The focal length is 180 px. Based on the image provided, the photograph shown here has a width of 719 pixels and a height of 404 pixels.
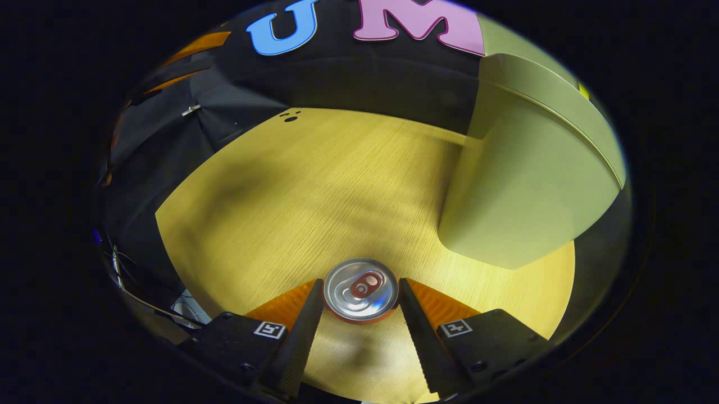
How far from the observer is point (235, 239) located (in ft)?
0.84

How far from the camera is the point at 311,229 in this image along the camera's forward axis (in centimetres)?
26.5

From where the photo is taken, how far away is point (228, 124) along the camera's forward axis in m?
0.62

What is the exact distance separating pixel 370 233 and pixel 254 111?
2.737 feet

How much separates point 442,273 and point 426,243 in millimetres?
54

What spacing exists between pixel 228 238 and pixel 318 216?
0.579 feet

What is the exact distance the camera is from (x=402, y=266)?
0.22 metres

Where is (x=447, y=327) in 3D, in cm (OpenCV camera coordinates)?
(3.9, 6.1, 5.7)

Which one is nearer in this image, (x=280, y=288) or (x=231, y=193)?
(x=280, y=288)

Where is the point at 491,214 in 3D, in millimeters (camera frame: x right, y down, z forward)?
(128, 7, 141)

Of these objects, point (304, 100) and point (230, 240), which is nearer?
point (230, 240)

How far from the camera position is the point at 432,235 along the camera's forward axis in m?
0.25

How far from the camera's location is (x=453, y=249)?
0.22m

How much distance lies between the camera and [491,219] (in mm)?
146

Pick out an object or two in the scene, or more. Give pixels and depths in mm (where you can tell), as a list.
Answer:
- can (360, 290): 98 mm
- bin (528, 184)
- table (314, 184): 327 mm

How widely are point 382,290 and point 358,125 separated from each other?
1.663ft

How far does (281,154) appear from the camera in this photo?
408 mm

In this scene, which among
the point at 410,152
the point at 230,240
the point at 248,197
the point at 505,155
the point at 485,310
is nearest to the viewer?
the point at 505,155
